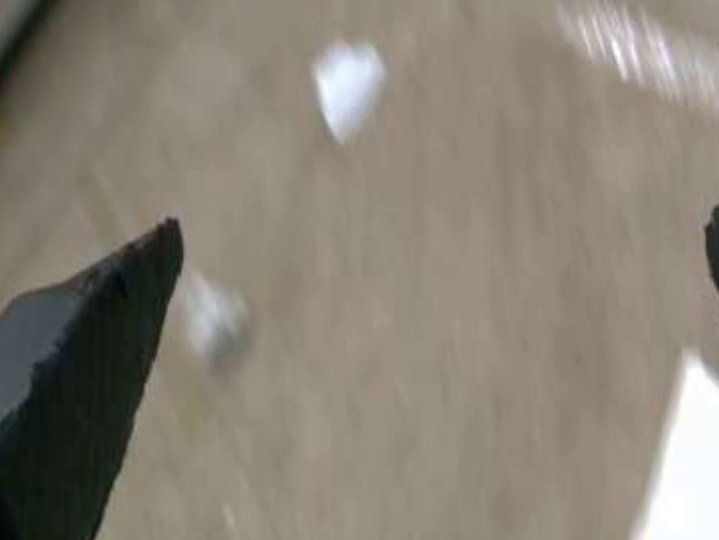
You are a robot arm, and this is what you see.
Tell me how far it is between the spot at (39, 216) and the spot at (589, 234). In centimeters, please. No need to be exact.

The 3D distance between the spot at (39, 216) and the spot at (589, 234) comes to 116 centimeters.

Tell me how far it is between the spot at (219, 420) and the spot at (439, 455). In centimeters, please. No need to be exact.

The 3D distance between the spot at (219, 420) and the spot at (439, 455) comes to 31 centimeters.

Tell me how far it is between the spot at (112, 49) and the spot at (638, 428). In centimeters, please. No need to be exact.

The 3D distance between the spot at (112, 49) and the spot at (638, 428) comes to 130 centimeters.

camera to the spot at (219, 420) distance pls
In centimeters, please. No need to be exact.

The z-distance from the camera to the spot at (219, 420) is 81 centimeters.

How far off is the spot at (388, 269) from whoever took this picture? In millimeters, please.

Measured from the camera, the spot at (388, 269) is 742 millimeters away.

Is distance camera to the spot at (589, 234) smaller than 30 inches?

yes

